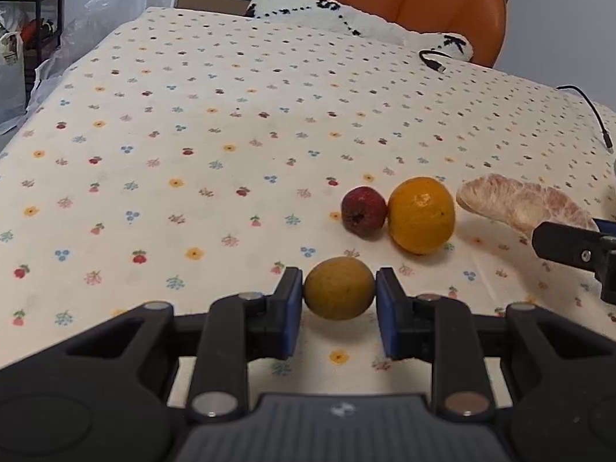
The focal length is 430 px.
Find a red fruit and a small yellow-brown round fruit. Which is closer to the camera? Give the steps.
Red fruit: at (363, 208), depth: about 22.1 cm
Small yellow-brown round fruit: at (338, 284), depth: about 14.8 cm
Compare the depths: 14.8 < 22.1
Closer to the camera: small yellow-brown round fruit
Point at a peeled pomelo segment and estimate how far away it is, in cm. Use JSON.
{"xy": [514, 203], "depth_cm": 21.8}
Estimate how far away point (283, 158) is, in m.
0.270
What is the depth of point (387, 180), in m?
0.279
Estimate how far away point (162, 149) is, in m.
0.244
